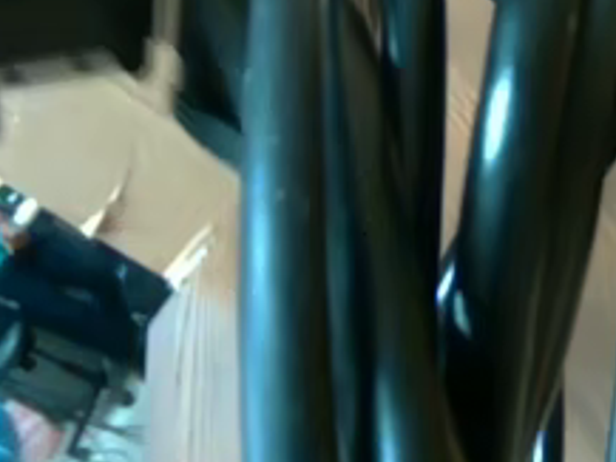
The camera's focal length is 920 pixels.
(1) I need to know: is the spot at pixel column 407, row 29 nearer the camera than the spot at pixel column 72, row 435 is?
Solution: Yes.
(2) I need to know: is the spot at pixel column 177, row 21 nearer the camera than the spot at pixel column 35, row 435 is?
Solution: Yes.
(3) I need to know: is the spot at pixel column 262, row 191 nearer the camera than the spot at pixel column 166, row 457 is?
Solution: Yes.
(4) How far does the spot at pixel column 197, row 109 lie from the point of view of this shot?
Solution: 27.1cm.
